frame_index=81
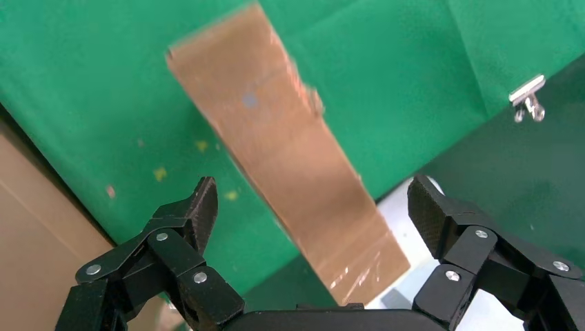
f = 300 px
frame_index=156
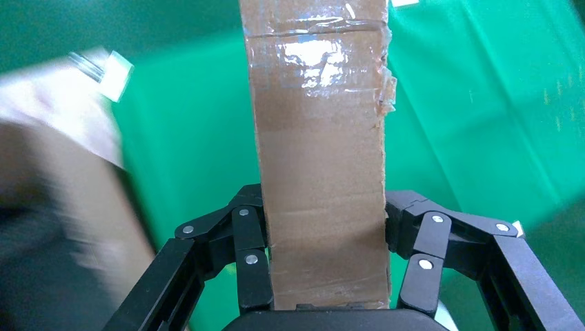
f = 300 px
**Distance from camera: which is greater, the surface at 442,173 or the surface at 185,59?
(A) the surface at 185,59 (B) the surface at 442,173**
(B) the surface at 442,173

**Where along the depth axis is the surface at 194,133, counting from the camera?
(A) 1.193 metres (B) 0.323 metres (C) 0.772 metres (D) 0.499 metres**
(D) 0.499 metres

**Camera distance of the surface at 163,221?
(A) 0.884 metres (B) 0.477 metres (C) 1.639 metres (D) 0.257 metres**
(B) 0.477 metres

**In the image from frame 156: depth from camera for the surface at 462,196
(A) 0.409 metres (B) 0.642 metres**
(B) 0.642 metres

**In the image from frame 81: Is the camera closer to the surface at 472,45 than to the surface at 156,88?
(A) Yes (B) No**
(B) No

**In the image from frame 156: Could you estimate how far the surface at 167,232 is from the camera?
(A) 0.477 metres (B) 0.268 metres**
(A) 0.477 metres

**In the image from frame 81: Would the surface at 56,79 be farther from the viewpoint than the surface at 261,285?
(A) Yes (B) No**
(B) No

